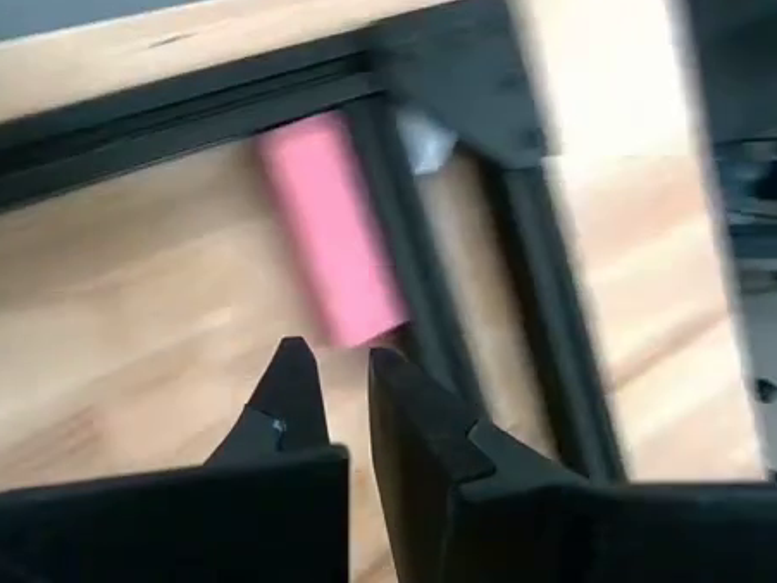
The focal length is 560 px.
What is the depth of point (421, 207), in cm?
18.8
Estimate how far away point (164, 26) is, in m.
0.17
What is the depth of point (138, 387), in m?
0.17
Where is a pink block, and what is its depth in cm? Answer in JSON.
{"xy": [316, 178], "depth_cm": 17.7}
